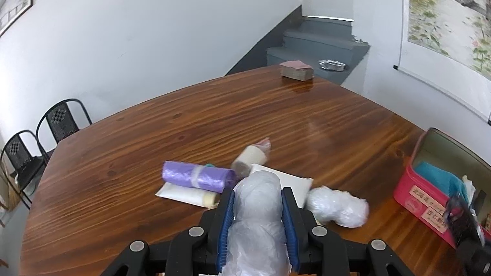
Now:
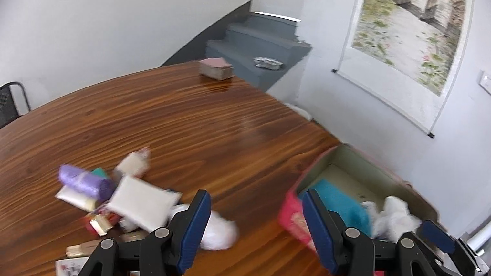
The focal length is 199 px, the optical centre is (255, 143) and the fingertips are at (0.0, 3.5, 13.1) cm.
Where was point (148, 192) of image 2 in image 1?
[285, 177]
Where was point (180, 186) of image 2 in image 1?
[307, 173]
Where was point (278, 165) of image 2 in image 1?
[382, 152]
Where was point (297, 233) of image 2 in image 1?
[412, 206]
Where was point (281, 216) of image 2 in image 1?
[398, 192]
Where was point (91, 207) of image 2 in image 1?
[211, 201]
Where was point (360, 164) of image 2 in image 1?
[447, 145]
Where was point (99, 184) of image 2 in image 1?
[225, 176]
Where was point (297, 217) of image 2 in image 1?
[413, 190]
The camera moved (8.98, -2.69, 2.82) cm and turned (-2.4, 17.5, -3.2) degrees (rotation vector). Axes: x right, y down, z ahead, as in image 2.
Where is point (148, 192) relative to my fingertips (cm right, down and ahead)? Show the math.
In image 1: (285, 177)
Lens distortion: too large to triangulate
Depth ≈ 20.9 cm
Right of the camera ≈ -12.9 cm
Down from the camera ≈ 5.9 cm
Offset = (right, down, depth) - fingertips = (-12.9, 5.9, 20.9) - (0.0, 3.5, 13.1) = (-12.9, 2.4, 7.8) cm
Between the fingers? no
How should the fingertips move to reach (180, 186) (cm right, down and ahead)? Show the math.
In image 1: (307, 173)
Lens distortion: too large to triangulate
Depth ≈ 27.4 cm
Right of the camera ≈ -11.0 cm
Down from the camera ≈ 6.4 cm
Offset = (right, down, depth) - fingertips = (-11.0, 6.4, 27.4) - (0.0, 3.5, 13.1) = (-11.0, 2.9, 14.3) cm
Between the fingers? no
